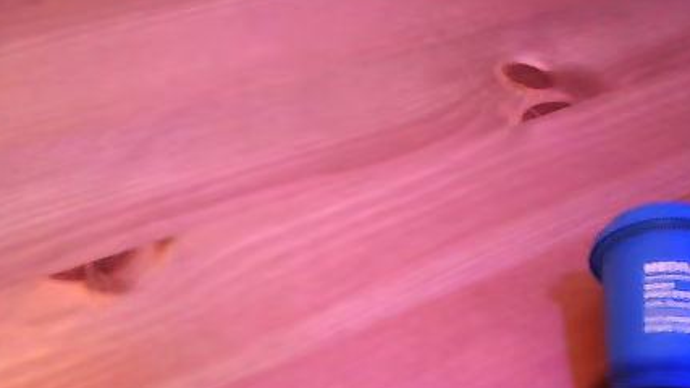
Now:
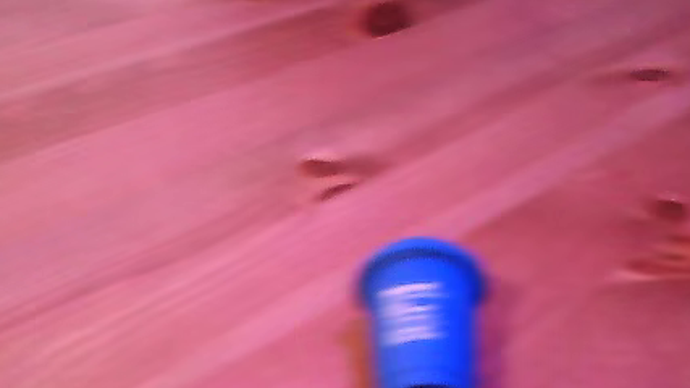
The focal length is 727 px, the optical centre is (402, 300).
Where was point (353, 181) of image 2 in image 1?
[568, 100]
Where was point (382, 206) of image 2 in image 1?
[600, 137]
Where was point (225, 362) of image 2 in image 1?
[428, 297]
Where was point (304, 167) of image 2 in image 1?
[512, 72]
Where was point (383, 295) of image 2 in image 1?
[639, 265]
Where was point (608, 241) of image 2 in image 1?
out of view
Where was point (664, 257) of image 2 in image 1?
out of view
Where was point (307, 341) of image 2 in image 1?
[518, 290]
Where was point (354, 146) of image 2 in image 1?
[569, 56]
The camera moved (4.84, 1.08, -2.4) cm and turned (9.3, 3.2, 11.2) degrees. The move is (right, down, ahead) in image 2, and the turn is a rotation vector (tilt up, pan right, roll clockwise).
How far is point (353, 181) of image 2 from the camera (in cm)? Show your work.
Match in image 1: (568, 100)
Lens distortion: small
With the camera's turn undone = (568, 100) rotated by (-9.3, -3.2, -11.2) degrees = (492, 200)
Parallax in x = 492 − 353 = 139 px
Pixels from centre = 492 − 402 = 90 px
Depth = (focal length × move right − pixels from centre × move ahead) / parallax = (727 × 4.84 − 90 × (-2.4)) / 139 = (3518.68 − (-216)) / 139 = 3734.68 / 139 = 26.9 cm
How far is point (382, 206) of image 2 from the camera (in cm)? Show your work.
Match in image 1: (600, 137)
Lens distortion: small
With the camera's turn undone = (600, 137) rotated by (-9.3, -3.2, -11.2) degrees = (530, 228)
Parallax in x = 530 − 382 = 148 px
Pixels from centre = 530 − 402 = 128 px
Depth = (focal length × move right − pixels from centre × move ahead) / parallax = (727 × 4.84 − 128 × (-2.4)) / 148 = (3518.68 − (-307.2)) / 148 = 3825.88 / 148 = 25.9 cm
